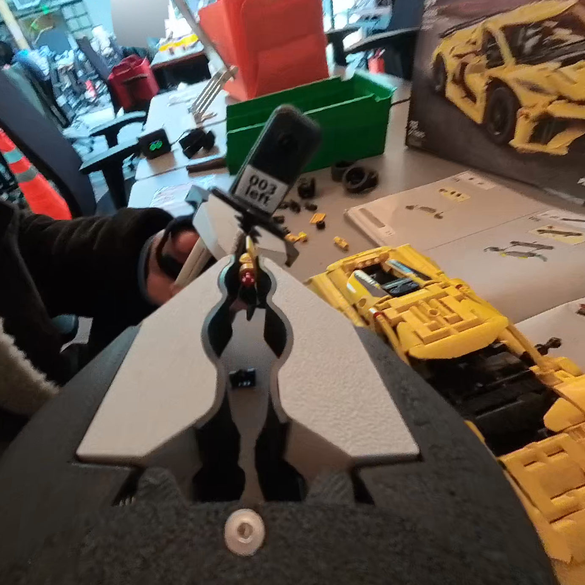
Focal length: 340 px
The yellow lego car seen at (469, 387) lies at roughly 23.5 centimeters from the camera.
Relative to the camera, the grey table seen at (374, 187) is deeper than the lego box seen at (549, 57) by 13.8 centimeters.
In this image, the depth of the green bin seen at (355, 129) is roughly 60.0 centimeters.
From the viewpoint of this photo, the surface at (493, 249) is 38.5 centimeters away.
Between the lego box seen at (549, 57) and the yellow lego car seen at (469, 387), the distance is 40.2 centimeters.
